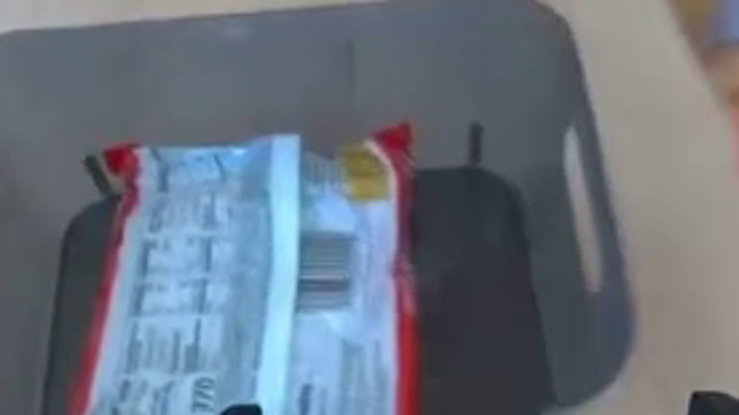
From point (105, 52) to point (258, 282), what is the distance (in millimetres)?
89

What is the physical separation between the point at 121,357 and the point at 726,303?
0.669 ft

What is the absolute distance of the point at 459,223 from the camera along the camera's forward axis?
1.069 feet

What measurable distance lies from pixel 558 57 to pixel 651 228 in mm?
81

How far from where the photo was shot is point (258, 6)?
1.300ft

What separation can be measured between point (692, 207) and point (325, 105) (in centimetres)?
14.0

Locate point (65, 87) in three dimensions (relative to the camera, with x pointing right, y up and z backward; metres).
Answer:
(-0.100, 0.039, -0.297)

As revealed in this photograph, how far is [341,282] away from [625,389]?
3.98 inches

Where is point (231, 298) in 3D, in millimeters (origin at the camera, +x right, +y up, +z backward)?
(-43, -29, -275)

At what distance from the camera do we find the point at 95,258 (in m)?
0.327

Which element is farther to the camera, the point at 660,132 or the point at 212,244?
the point at 660,132

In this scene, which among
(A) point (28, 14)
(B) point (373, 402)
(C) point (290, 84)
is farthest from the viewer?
(A) point (28, 14)

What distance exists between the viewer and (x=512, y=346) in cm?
29.6

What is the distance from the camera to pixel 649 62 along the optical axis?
36.3 cm

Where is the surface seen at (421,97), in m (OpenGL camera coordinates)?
(0.018, 0.038, -0.313)

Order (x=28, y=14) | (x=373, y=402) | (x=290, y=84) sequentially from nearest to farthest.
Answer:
(x=373, y=402), (x=290, y=84), (x=28, y=14)

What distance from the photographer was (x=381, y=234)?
0.929 ft

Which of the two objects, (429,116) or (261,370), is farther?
(429,116)

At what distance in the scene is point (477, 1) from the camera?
0.278 metres

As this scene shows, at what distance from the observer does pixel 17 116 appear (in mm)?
299

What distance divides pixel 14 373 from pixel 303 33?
0.154 meters

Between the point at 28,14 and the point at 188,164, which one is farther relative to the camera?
the point at 28,14

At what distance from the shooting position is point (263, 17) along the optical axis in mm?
282
